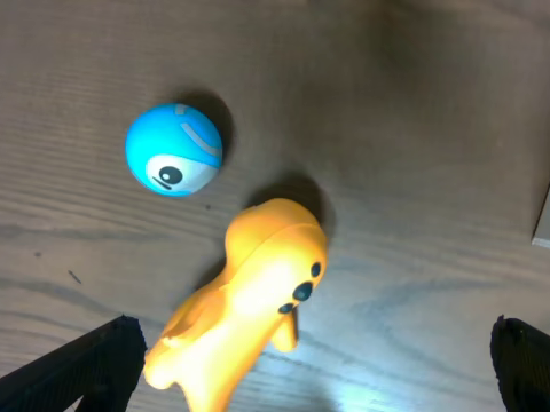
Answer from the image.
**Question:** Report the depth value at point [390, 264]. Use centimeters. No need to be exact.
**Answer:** Depth: 26 centimeters.

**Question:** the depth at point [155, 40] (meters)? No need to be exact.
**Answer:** 0.28 meters from the camera.

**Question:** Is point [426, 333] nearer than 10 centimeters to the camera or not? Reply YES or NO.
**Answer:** NO

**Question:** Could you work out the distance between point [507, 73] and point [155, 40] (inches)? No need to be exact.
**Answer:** ~10 inches

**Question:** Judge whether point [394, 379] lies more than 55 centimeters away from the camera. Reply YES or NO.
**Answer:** NO

